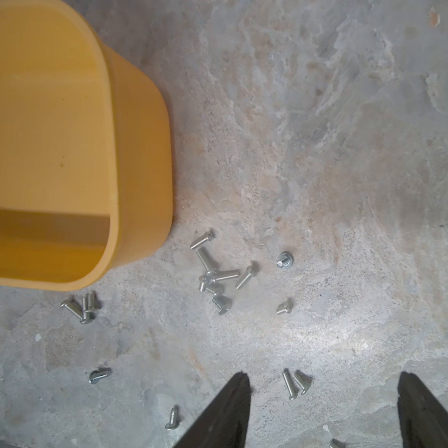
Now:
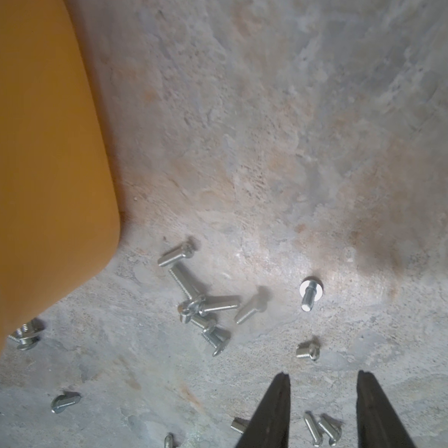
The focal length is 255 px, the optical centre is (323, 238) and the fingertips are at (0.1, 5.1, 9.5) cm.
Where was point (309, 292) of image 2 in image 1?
[285, 263]
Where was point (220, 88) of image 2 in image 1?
[237, 144]
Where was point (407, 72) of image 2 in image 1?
[329, 133]
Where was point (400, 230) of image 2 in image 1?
[336, 216]
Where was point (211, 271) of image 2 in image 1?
[223, 252]
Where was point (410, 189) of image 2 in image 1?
[338, 191]
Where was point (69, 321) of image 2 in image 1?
[120, 300]
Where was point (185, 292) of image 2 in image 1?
[205, 267]
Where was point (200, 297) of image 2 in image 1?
[214, 269]
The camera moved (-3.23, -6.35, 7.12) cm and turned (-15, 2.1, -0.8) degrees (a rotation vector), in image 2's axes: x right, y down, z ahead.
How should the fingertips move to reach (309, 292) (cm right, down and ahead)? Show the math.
Same point in image 1: (285, 263)
Lens distortion: small
Corrected for the turn = (285, 263) rotated by (15, -2.1, 0.8) degrees = (275, 195)
Shift in y = 195 − 292 = -97 px
Pixels from centre = 195 − 238 = -43 px
Depth = (focal length × move down − pixels from centre × move ahead) ÷ shift = (255 × (-6.35) − (-43) × 7.12) ÷ (-97) = (-1619.25 − (-306.16)) ÷ (-97) = -1313.09 ÷ (-97) = 13.5 cm
Right of the camera ≈ -0.7 cm
Down from the camera ≈ 2.7 cm
Offset = (right, down, depth) − fingertips = (-0.7, 2.7, 13.5) − (0.1, 5.1, 9.5) = (-0.8, -2.4, 4.0) cm
Is that point where the fingertips would close? no
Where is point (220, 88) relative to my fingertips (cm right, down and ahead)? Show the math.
Same point in image 1: (237, 144)
Lens distortion: small, but non-square pixels can throw off triangulation
Depth ≈ 10.6 cm
Right of the camera ≈ -4.3 cm
Down from the camera ≈ -5.8 cm
Offset = (right, down, depth) − fingertips = (-4.3, -5.8, 10.6) − (0.1, 5.1, 9.5) = (-4.4, -10.9, 1.1) cm
Is that point where the fingertips would close? no
